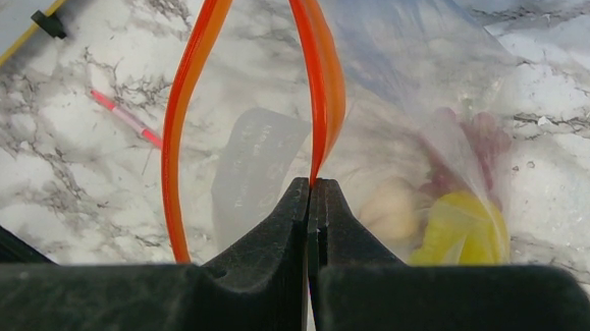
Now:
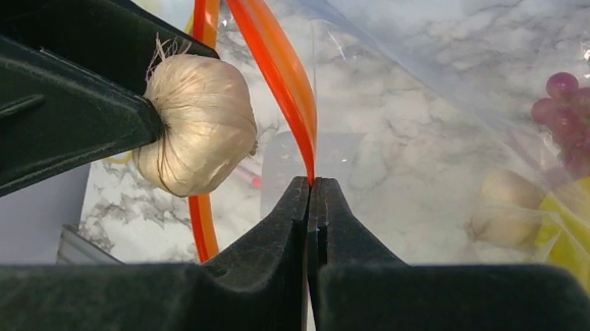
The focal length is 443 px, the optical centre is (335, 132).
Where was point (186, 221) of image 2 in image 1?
[49, 157]
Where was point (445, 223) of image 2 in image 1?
hidden
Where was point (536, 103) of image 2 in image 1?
[424, 125]
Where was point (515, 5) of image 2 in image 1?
[426, 41]
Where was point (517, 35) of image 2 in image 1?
[422, 65]
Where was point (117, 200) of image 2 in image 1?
out of view
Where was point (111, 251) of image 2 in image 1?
out of view
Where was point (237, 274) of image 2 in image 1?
on the gripper
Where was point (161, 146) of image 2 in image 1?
moved
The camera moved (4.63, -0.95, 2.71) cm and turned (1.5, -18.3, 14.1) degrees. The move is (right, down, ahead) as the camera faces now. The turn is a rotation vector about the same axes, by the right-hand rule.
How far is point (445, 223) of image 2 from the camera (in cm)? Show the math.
Same point in image 1: hidden, so can't triangulate
Depth ≈ 34.1 cm
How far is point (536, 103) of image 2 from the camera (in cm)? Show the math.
Same point in image 1: (424, 125)
Lens distortion: small
Without the rotation = (424, 125) rotated by (-1.5, 18.3, -14.1) degrees = (582, 93)
Disparity in x = 582 - 536 = 46 px
Pixels from centre = 582 - 335 = 247 px
Depth = (focal length · move right - pixels from centre · move ahead) / disparity = (443 · 4.63 - 247 · 2.71) / 46 = (2051.09 - 669.37) / 46 = 1381.72 / 46 = 30.0 cm
